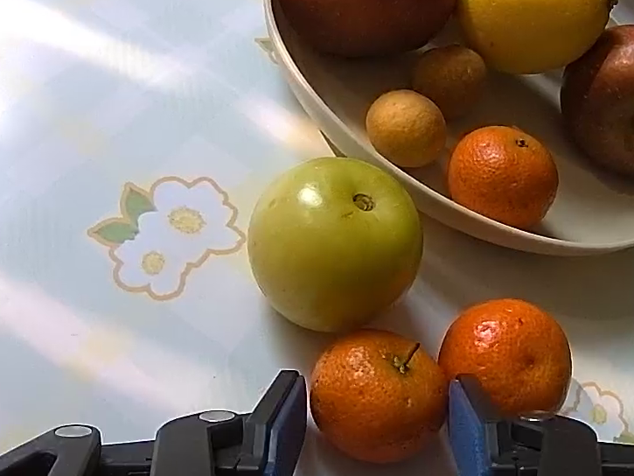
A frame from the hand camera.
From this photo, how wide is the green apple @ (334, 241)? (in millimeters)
Approximately 47 mm
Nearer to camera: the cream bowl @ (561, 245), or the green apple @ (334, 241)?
The green apple
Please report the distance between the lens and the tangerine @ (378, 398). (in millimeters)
Approximately 146 mm
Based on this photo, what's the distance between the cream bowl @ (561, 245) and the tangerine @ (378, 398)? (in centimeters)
Approximately 8.8 cm
